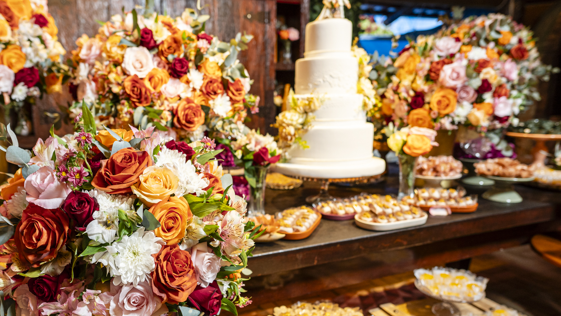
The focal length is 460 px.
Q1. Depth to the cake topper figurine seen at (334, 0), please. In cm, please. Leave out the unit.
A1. 142.8

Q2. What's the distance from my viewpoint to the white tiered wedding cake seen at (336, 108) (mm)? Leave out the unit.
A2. 1391

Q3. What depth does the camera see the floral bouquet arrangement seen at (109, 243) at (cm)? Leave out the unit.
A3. 65.3

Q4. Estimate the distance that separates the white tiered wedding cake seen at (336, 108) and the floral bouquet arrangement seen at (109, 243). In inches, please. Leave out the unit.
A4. 37.1

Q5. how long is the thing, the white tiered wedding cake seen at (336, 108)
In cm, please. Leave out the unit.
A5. 49.0

